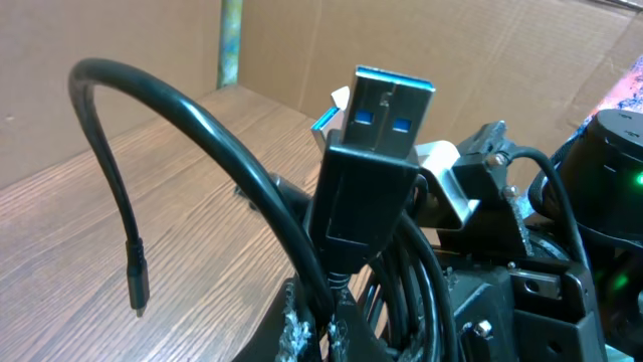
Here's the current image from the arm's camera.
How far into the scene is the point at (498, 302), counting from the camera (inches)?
5.6in.
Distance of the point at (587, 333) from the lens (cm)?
13.6cm.
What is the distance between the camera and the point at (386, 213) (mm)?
86mm.
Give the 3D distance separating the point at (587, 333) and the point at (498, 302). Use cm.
3.6cm.
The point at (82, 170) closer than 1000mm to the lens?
Yes.
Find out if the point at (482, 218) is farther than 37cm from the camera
No.
